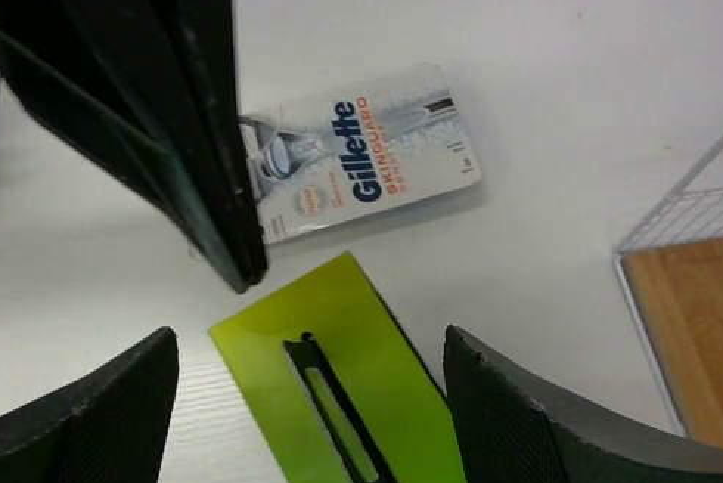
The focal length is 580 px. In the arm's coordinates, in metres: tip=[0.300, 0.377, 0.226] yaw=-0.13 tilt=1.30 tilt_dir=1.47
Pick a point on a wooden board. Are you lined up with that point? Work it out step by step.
Wooden board: pixel (711, 297)
Going straight down, the gripper lands at: (315, 375)
Error right in the picture ~ 0.223 m
Error up in the picture ~ 0.083 m
Picture right, in the arm's axes = (cos(yaw), sin(yaw)) = (cos(-0.13), sin(-0.13)) = (0.992, -0.130)
Picture up, in the arm's axes = (-sin(yaw), cos(yaw)) = (0.130, 0.992)
Move = error right * picture right + error up * picture up = 0.223 * (0.992, -0.130) + 0.083 * (0.130, 0.992) = (0.232, 0.053) m
New position = tip + move = (0.300, 0.377) + (0.232, 0.053) = (0.532, 0.430) m
Length of the move = sqrt(0.232**2 + 0.053**2) = 0.238 m
Lined up (within 0.02 m)? 0.238 >= 0.02, so no
